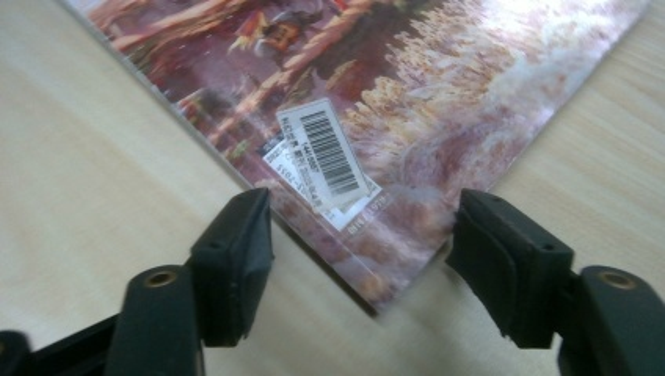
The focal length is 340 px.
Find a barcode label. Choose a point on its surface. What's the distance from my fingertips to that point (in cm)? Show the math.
Where the fingertips would meet: pixel (359, 207), depth ≈ 11.2 cm
Barcode label: pixel (325, 152), depth ≈ 11.5 cm
Ahead = object depth − fingertip depth = 11.5 − 11.2 = 0.3 cm
Right of the fingertips ≈ -1.1 cm
Down from the fingertips ≈ -1.8 cm
Distance = √(ahead² + right² + down²) = √(0.3² + (-1.1)² + (-1.8)²) = 2.1 cm
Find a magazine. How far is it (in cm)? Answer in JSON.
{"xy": [377, 102], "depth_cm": 12.4}
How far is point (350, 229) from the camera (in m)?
0.106
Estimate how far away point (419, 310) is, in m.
0.102
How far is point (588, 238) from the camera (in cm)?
11.2
